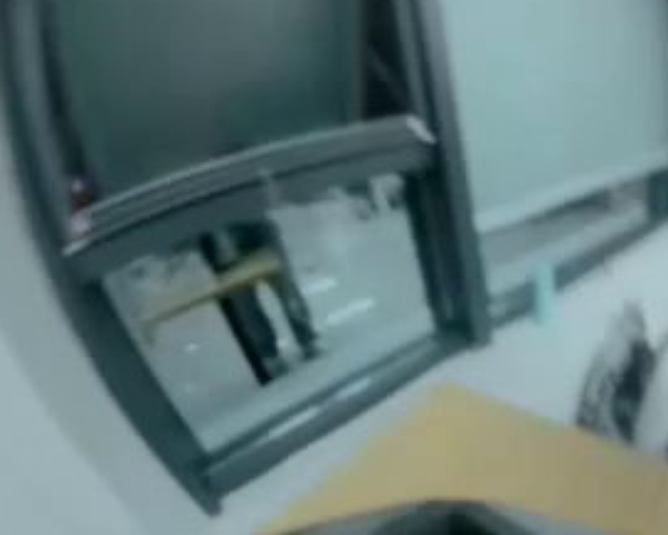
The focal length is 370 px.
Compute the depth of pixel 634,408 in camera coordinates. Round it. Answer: 84 cm
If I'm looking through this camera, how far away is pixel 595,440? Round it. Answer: 30 cm
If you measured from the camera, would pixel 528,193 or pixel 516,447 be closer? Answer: pixel 516,447
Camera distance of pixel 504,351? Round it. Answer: 105 cm
